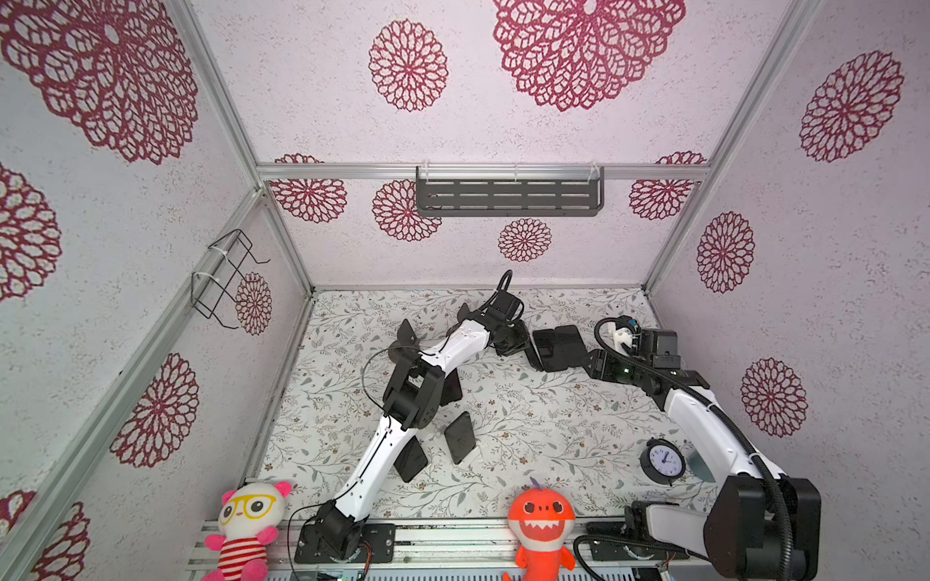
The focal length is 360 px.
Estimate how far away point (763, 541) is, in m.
0.410
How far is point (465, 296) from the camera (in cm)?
122.3
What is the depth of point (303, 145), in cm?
90.8
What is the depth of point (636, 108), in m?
0.848
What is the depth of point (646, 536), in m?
0.651
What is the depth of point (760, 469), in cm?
43.6
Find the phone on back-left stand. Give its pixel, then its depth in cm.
(564, 342), 111.8 cm
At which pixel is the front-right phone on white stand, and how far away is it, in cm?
(460, 439), 92.4 cm
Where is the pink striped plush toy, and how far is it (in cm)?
(249, 516), 72.2 cm
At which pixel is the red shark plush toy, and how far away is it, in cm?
(542, 522), 70.4 cm
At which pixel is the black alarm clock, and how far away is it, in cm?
(660, 460), 84.0 cm
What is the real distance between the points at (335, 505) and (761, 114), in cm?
122.8
